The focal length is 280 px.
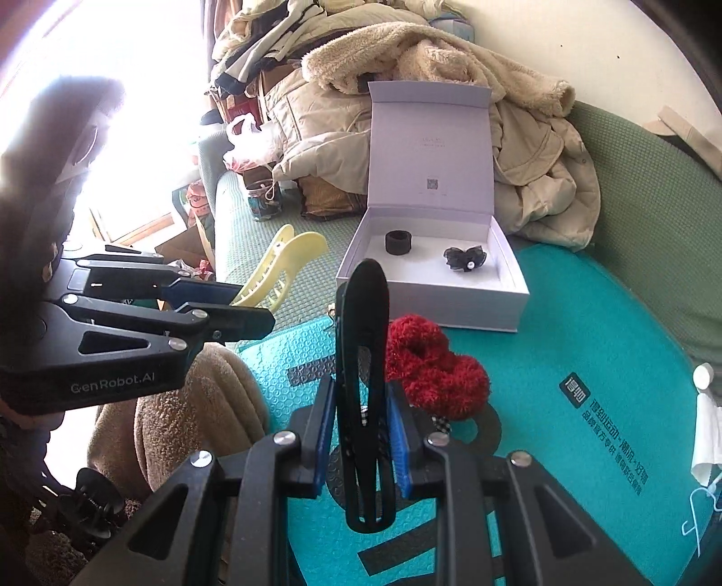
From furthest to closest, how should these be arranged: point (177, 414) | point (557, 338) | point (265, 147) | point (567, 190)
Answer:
1. point (265, 147)
2. point (567, 190)
3. point (557, 338)
4. point (177, 414)

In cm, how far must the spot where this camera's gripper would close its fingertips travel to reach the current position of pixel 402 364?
10.1

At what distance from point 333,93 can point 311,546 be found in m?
0.73

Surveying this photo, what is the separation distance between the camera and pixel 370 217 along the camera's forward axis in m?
0.48

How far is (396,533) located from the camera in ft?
0.56

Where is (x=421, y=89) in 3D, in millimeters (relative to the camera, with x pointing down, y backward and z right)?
(-405, -380, 113)

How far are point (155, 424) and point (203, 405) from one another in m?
0.04

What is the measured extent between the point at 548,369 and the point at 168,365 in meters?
0.35

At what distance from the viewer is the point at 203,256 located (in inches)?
35.22

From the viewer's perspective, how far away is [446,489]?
0.06 metres

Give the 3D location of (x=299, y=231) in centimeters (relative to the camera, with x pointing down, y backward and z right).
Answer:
(-15.8, -53.6, -12.0)

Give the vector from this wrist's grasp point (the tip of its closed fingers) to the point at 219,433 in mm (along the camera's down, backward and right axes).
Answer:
(51, -33, -99)

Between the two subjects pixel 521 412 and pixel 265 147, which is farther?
pixel 265 147

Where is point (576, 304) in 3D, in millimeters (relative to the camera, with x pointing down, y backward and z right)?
(-8, -337, 339)

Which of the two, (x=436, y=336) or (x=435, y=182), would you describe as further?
(x=435, y=182)

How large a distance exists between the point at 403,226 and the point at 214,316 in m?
0.42

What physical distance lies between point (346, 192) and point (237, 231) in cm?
26.2

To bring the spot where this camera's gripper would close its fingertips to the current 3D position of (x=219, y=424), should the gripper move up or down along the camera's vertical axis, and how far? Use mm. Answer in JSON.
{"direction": "down", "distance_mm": 46}

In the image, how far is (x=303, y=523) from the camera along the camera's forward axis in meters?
0.18

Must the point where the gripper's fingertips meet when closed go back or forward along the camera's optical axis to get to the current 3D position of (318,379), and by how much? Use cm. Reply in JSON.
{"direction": "forward", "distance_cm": 15.8}

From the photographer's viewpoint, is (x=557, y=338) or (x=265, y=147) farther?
(x=265, y=147)

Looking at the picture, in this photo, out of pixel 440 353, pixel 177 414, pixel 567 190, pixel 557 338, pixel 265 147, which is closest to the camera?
pixel 177 414

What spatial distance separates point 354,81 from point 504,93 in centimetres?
32.3

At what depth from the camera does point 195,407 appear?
6.45 inches

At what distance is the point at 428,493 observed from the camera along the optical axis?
6.4 cm

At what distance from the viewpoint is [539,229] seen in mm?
454

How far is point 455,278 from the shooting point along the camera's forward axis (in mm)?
389
